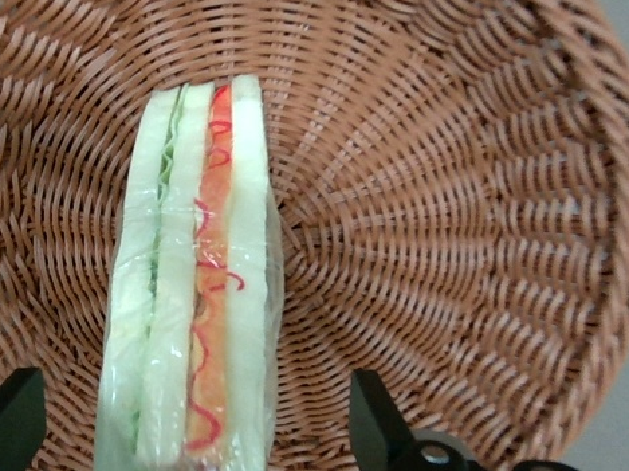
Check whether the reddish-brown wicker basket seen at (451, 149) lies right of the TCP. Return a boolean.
true
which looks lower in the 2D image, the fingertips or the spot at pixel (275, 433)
the spot at pixel (275, 433)
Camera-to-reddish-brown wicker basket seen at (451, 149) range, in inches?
8.8 inches
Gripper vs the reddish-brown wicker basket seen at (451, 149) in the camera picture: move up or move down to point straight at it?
up
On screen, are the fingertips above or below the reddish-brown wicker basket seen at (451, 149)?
below
